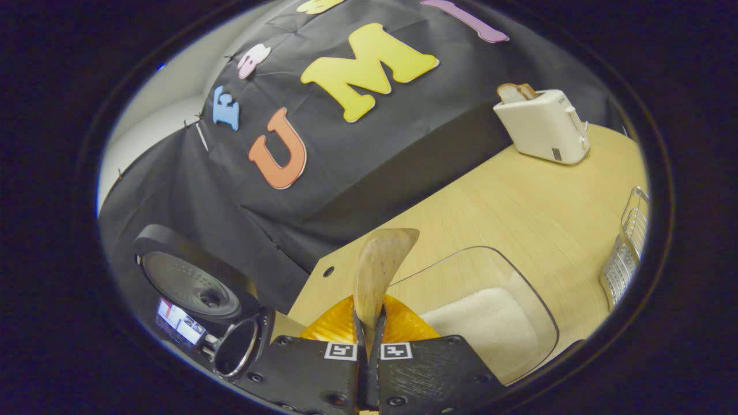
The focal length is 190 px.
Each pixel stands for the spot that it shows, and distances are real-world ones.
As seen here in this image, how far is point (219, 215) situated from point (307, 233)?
50.7cm

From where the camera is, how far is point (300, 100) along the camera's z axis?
1.584 ft

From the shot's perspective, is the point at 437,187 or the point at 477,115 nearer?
the point at 477,115

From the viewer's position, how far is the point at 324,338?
80 millimetres

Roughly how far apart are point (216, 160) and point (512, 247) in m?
1.22

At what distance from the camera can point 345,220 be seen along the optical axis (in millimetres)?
723

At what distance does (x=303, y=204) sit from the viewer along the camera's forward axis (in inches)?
28.55

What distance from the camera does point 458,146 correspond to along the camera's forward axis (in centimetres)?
45.4

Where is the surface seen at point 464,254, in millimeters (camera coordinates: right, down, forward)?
(168, 57, 292)

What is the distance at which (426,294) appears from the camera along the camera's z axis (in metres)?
0.28

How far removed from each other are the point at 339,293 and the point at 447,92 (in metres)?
0.68

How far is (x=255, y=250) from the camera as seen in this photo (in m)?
0.86

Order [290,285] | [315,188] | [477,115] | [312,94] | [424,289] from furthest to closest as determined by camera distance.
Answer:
[290,285], [315,188], [312,94], [477,115], [424,289]

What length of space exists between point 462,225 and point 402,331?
33.3 centimetres

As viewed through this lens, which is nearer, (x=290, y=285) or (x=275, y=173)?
(x=275, y=173)

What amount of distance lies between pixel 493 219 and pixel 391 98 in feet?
1.44

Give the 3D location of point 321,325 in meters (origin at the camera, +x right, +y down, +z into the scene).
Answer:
(-0.026, 0.065, 0.092)

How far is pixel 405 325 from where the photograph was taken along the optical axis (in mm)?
91

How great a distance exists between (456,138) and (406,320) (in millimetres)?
532

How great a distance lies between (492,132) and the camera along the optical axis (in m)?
0.39

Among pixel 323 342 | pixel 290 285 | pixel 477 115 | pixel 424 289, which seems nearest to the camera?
pixel 323 342

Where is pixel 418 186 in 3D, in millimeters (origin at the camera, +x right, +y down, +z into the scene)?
(165, -138, 570)

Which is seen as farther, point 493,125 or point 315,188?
point 315,188
